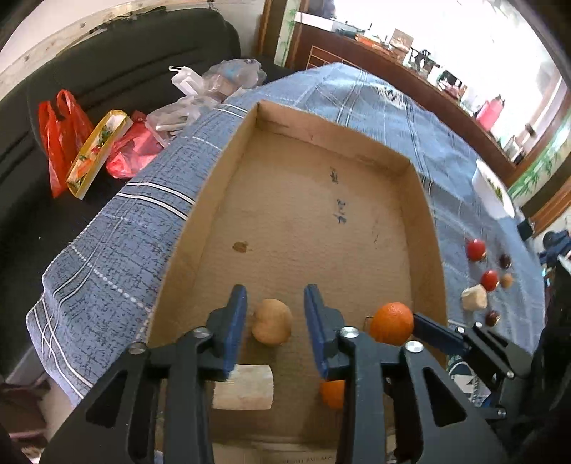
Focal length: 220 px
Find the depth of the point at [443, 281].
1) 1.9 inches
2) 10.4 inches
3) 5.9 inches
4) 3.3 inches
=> 3) 5.9 inches
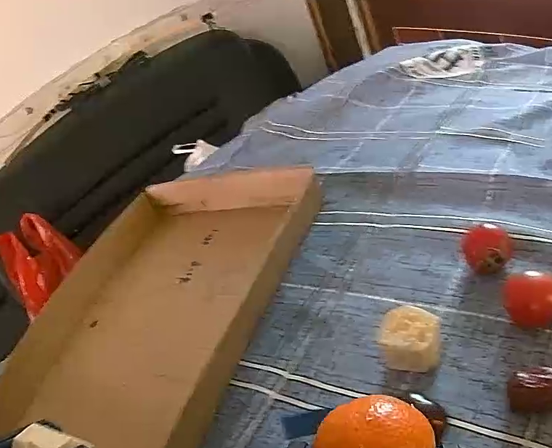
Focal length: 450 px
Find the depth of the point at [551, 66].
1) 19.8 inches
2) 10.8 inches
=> 1) 19.8 inches
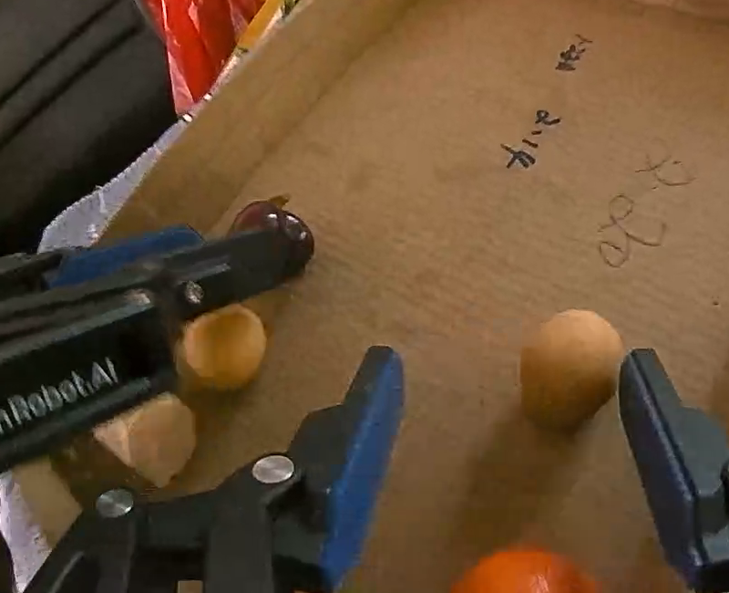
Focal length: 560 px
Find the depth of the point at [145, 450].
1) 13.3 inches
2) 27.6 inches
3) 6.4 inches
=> 3) 6.4 inches
